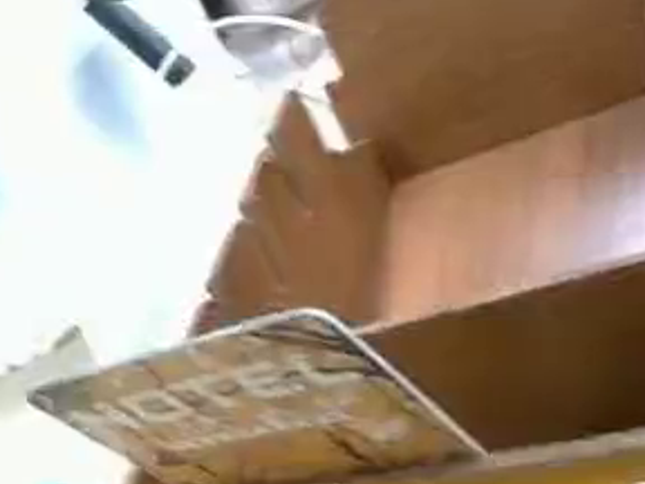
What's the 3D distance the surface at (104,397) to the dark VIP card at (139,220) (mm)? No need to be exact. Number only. dark VIP card not found
